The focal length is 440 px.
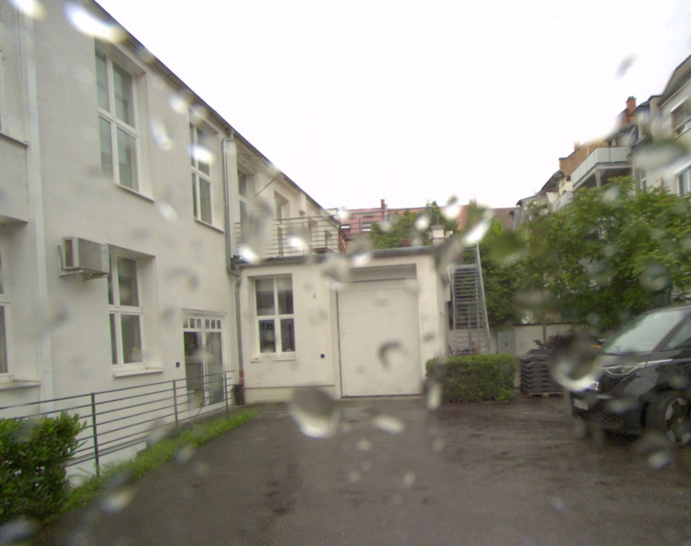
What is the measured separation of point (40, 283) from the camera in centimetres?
763

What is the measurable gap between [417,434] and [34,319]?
612 centimetres

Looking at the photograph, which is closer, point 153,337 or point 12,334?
point 12,334

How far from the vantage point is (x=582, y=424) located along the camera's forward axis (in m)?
5.87

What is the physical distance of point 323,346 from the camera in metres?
12.3

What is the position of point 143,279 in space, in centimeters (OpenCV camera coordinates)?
(-412, 22, 1020)

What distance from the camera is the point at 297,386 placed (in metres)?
12.3

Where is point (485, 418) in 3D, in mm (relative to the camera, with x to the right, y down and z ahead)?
(2955, 3021, 8537)

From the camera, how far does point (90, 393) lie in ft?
26.7

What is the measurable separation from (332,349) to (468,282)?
28.8 ft

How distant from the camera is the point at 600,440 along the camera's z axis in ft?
16.7

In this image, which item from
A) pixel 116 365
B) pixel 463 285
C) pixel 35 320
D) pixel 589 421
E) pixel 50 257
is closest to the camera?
pixel 589 421

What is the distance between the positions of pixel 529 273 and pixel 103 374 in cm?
1418

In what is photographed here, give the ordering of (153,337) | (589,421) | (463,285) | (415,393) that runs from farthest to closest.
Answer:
(463,285)
(415,393)
(153,337)
(589,421)

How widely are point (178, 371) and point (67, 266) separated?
11.8 ft

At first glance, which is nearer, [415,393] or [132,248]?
[132,248]

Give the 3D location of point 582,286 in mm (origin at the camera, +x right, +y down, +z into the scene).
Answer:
(9145, 478, 15761)

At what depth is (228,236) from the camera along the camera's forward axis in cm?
1331

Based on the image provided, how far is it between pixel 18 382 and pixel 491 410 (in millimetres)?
8209

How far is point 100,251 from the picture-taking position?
8.95m

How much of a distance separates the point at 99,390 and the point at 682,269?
19482mm

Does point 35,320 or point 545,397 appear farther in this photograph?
point 545,397

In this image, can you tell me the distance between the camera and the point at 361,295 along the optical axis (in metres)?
12.9
